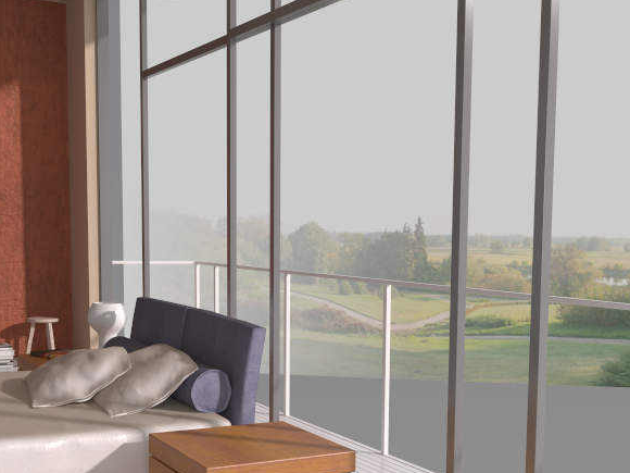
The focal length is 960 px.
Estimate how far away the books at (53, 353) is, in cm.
584.4
